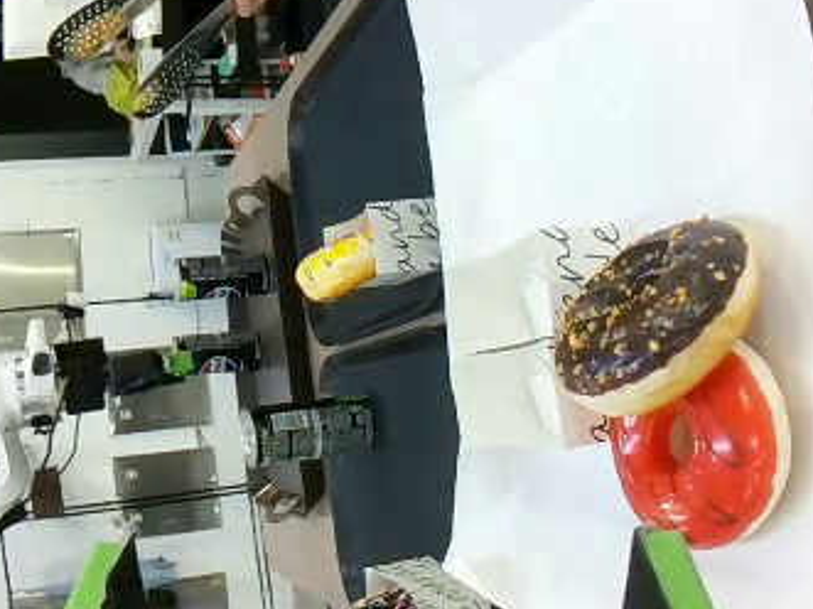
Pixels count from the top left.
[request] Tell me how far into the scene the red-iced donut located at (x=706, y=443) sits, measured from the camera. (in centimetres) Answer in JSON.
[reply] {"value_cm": 32.6}
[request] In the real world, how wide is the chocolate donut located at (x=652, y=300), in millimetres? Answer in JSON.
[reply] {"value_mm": 92}
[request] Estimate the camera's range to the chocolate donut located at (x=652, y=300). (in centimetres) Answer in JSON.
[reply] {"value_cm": 32.1}
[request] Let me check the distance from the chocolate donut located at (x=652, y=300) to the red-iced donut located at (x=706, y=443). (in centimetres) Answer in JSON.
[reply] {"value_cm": 6.1}
